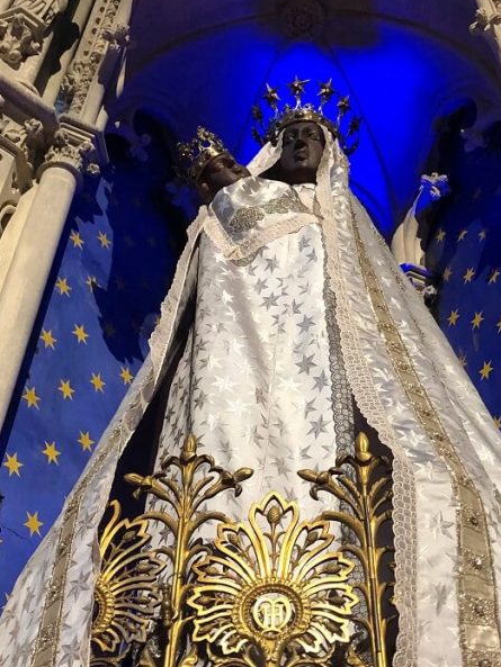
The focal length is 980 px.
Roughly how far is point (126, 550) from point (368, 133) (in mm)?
3670

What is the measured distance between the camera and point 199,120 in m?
5.61

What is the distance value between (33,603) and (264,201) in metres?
2.02

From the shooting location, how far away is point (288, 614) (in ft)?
7.74

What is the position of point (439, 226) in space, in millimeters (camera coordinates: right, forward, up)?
(999, 5138, 565)

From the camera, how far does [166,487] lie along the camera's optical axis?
9.99 feet

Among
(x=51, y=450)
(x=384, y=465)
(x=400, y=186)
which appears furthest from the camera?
(x=400, y=186)

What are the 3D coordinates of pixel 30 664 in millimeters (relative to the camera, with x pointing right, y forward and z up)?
(-523, 2361, -788)

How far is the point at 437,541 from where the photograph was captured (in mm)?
2320

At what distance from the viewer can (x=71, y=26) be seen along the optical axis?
4984 millimetres

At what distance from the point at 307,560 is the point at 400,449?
1.24 feet

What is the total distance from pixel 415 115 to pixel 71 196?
224 cm

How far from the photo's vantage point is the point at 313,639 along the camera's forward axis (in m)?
2.38

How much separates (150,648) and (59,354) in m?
1.80

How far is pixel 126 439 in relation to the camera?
3.04m

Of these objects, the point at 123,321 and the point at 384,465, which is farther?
the point at 123,321

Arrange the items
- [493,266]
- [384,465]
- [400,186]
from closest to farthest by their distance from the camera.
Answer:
[384,465]
[493,266]
[400,186]

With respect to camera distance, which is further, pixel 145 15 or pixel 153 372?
pixel 145 15

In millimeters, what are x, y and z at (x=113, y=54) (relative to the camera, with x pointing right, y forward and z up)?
(-663, 4711, 1349)

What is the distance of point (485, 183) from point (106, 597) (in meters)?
3.18

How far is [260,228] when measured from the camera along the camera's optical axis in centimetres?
389

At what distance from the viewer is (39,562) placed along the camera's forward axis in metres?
2.73
